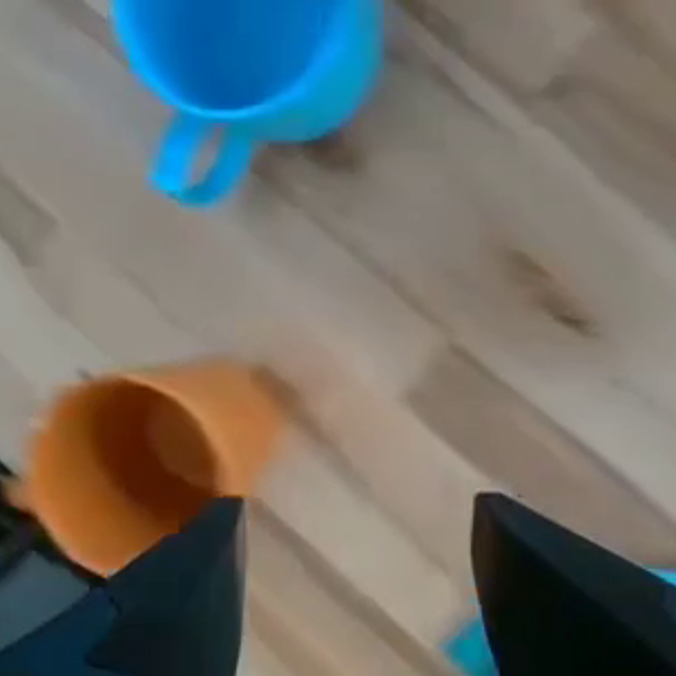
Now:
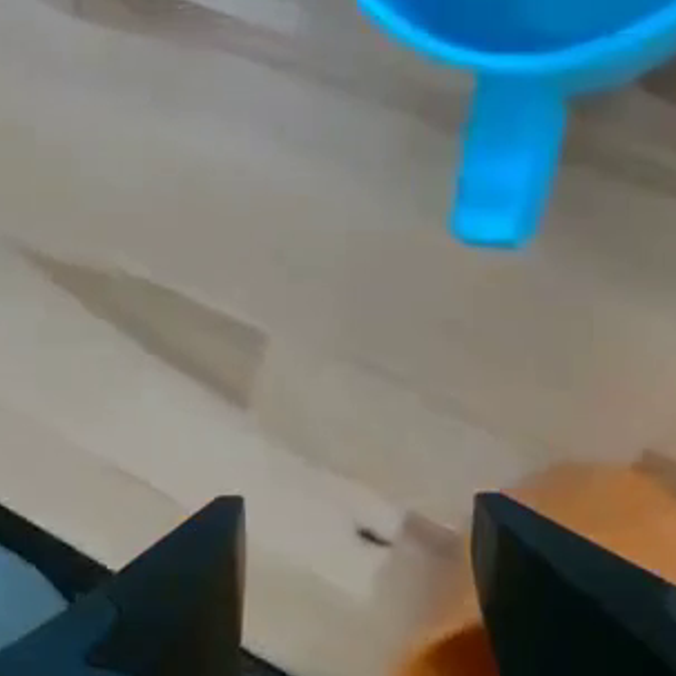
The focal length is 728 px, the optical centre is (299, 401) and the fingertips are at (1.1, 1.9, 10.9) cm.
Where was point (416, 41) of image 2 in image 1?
[151, 82]
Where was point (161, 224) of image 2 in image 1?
[12, 128]
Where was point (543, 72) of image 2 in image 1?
[214, 120]
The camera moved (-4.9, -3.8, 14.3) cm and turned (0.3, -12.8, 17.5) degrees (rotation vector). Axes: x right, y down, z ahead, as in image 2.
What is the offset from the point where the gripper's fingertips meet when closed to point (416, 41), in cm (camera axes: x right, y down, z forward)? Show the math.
Match in image 1: (151, 82)
Lens distortion: small
Corrected for the turn = (151, 82) rotated by (-0.3, 12.8, -17.5) degrees = (228, 130)
Disparity in x = 228 - 416 = -188 px
Pixels from centre = 228 - 299 = -71 px
Depth = (focal length × move right - pixels from centre × move ahead) / disparity = (728 × (-4.9) - (-71) × 14.3) / (-188) = (-3567.2 - (-1015.3)) / (-188) = -2551.9 / (-188) = 13.6 cm
Right of the camera = (x - centre x) × depth / focal length = (416 - 299) × 13.6 / 728 = 2.2 cm
Down from the camera = (y - centre y) × depth / focal length = (41 - 401) × 13.6 / 728 = -6.7 cm
Offset = (right, down, depth) - fingertips = (2.2, -6.7, 13.6) - (1.1, 1.9, 10.9) = (1.1, -8.6, 2.7) cm
Between the fingers? no
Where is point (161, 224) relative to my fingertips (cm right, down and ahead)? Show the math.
Match in image 1: (12, 128)
Lens distortion: small, but the shift is too small to rely on once the turn is undone
Estimated depth ≈ 26.4 cm
Right of the camera = (x - centre x) × depth / focal length = (161 - 299) × 26.4 / 728 = -5.0 cm
Down from the camera = (y - centre y) × depth / focal length = (224 - 401) × 26.4 / 728 = -6.4 cm
Offset = (right, down, depth) - fingertips = (-5.0, -6.4, 26.4) - (1.1, 1.9, 10.9) = (-6.1, -8.3, 15.5) cm
Between the fingers? no
